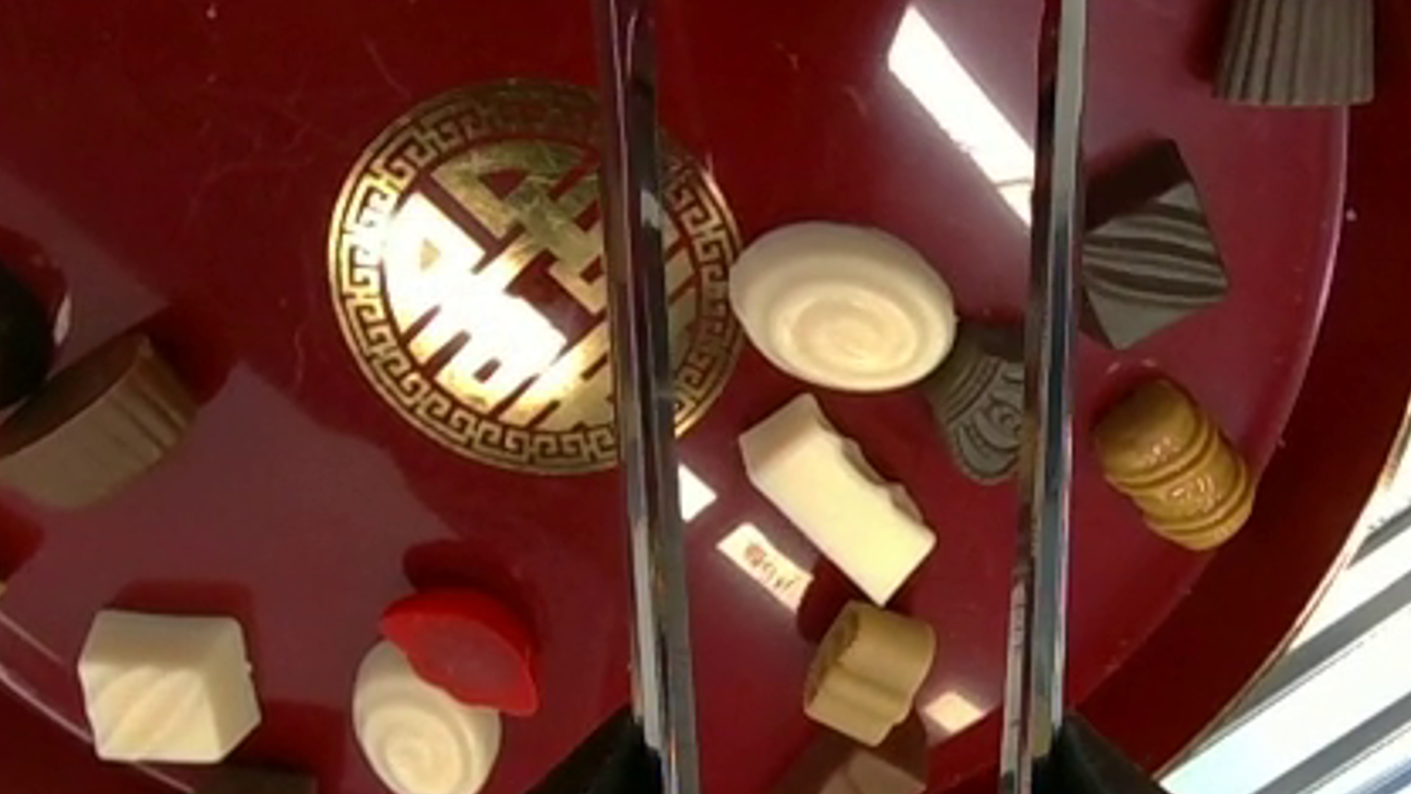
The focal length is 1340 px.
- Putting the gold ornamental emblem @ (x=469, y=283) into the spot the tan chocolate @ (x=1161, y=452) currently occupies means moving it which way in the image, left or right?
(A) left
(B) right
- B
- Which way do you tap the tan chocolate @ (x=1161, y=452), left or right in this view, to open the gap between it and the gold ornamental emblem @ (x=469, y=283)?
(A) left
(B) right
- B
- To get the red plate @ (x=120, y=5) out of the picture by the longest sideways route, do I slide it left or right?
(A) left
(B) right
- B
